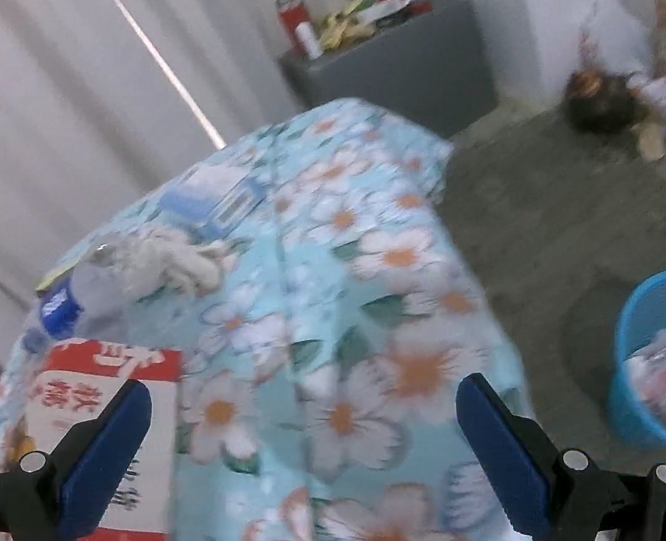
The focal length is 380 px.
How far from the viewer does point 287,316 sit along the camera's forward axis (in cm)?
26.6

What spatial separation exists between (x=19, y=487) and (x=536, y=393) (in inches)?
28.52

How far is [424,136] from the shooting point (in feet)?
1.856

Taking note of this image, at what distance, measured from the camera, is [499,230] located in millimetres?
857

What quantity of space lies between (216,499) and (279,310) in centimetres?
13.7

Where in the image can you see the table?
(367, 364)

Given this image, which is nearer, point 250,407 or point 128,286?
point 250,407

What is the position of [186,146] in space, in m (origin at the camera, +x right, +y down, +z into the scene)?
(-0.455, -0.395, 1.097)

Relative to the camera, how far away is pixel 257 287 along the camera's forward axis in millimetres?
292

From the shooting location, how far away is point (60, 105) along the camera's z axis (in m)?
0.863

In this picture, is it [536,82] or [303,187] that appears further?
[536,82]

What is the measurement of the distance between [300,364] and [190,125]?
105.0 centimetres

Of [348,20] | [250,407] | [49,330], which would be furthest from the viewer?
[348,20]

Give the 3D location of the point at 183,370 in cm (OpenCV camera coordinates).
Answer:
(-11.0, 7.4, 26.0)

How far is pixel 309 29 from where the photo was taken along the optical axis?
2.909 ft

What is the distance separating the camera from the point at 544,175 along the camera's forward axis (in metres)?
0.896

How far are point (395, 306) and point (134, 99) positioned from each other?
1086 millimetres

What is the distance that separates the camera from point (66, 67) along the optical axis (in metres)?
0.802
